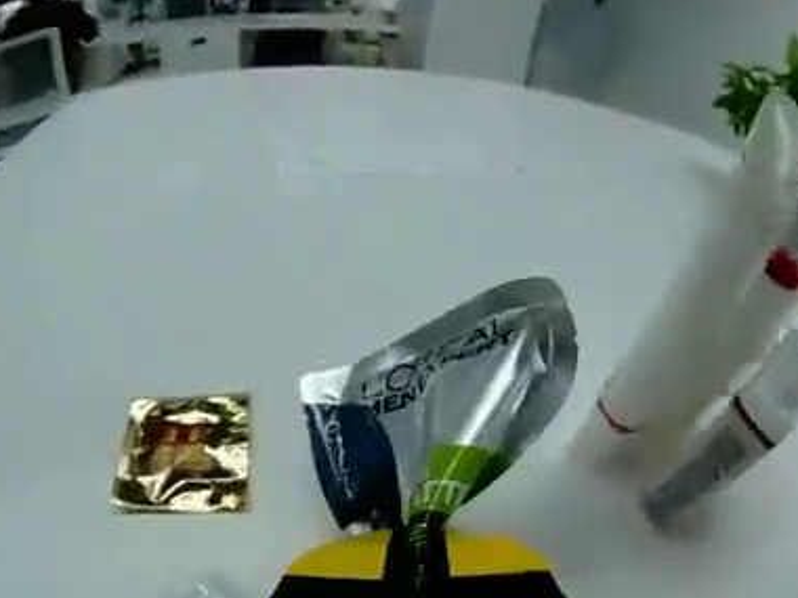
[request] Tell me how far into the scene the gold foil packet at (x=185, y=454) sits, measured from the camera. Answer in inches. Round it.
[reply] 7
